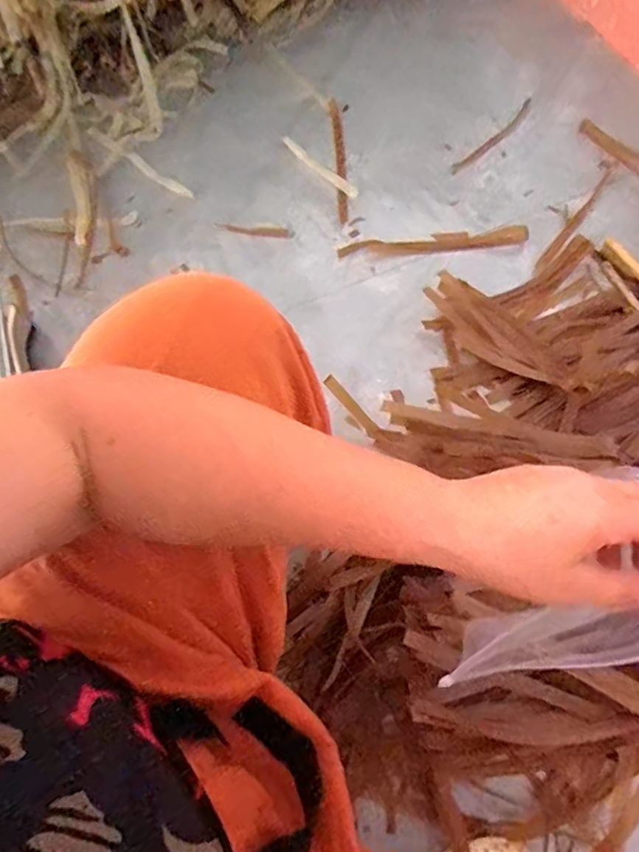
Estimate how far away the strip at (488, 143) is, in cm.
104.3
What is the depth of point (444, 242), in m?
0.93
